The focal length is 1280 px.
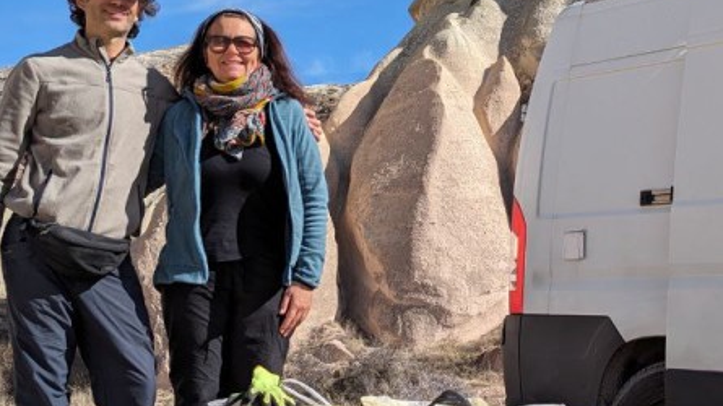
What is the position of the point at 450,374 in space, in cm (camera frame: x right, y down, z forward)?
(110, 210, 1564)

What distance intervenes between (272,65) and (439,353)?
12.1 m

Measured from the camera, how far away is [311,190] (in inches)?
192

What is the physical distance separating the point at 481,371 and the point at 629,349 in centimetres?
978

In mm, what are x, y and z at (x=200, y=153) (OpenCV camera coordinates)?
(-582, -179, 4772)

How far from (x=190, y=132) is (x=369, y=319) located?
42.1ft

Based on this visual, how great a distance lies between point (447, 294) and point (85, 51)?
12.6 meters

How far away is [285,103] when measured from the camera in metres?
4.87

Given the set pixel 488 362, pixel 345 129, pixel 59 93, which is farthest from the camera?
pixel 345 129

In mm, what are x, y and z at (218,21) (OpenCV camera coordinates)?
(-517, -660, 4795)

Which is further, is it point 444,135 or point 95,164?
point 444,135

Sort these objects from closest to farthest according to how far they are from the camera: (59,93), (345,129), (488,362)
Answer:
(59,93), (488,362), (345,129)

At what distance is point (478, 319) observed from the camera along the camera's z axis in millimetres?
17342

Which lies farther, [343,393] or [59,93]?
[343,393]

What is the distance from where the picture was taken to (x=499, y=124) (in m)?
21.0

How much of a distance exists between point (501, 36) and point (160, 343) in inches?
466

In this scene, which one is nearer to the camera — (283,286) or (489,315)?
(283,286)

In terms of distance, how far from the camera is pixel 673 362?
588 centimetres

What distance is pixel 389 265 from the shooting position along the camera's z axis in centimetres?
1744

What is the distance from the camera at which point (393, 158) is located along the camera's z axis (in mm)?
18302

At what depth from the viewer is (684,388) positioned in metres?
5.83

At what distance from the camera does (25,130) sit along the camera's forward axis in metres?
4.76

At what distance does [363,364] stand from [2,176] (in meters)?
10.0
